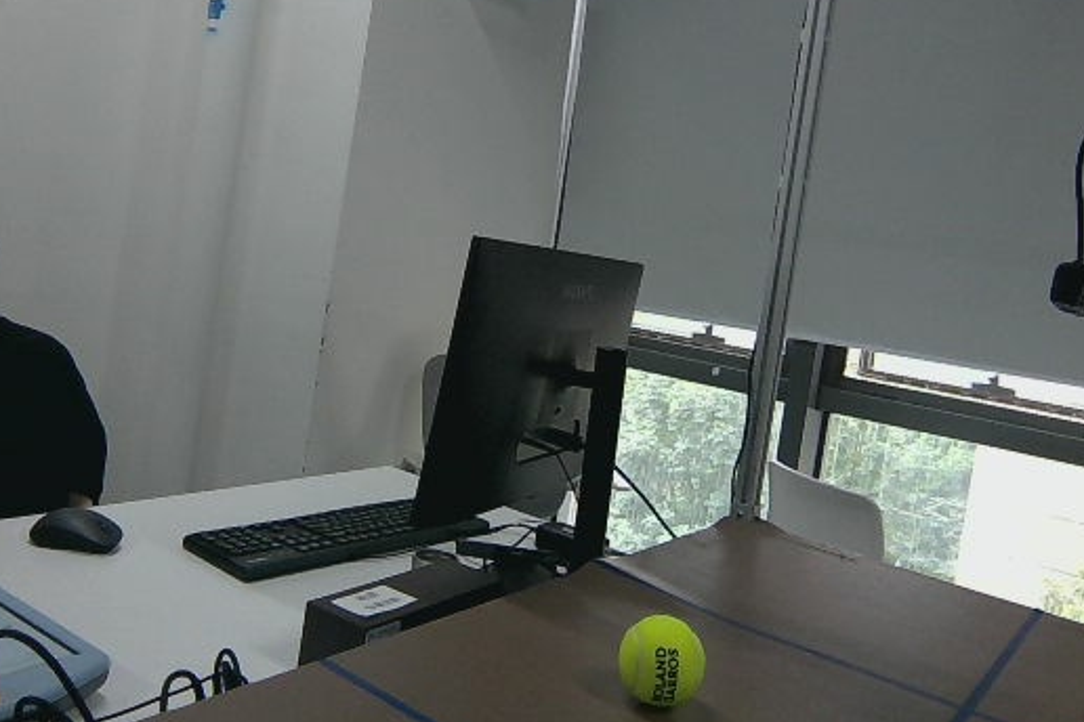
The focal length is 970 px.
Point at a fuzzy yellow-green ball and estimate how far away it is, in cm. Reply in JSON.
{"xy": [660, 657], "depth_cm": 75.9}
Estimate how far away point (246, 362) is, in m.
2.52
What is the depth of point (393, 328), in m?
2.61
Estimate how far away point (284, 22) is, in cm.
256.5
